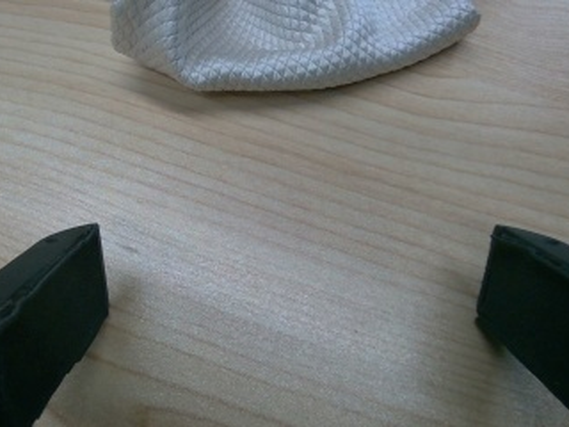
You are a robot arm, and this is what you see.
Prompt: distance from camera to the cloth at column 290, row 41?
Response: 13.0 cm.

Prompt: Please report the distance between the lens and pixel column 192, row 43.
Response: 11.7 cm.

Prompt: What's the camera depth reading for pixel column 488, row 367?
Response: 9.1 cm.

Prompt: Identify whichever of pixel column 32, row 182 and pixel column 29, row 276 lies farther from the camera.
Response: Pixel column 32, row 182.

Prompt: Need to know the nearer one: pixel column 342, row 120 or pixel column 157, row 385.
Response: Pixel column 157, row 385.

